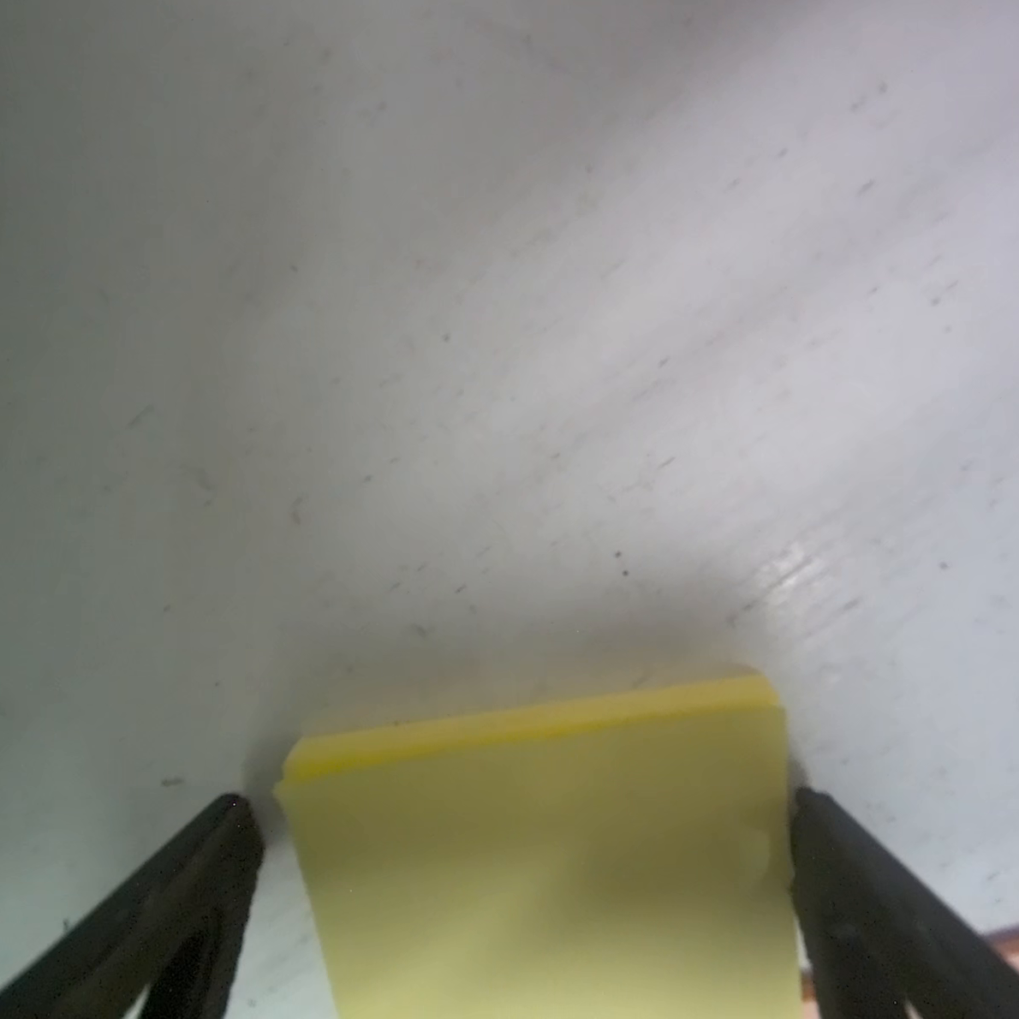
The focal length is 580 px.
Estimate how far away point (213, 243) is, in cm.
7.8
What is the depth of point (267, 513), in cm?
8.5
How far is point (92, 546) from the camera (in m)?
0.09
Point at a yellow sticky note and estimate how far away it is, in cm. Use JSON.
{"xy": [544, 860], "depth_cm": 8.3}
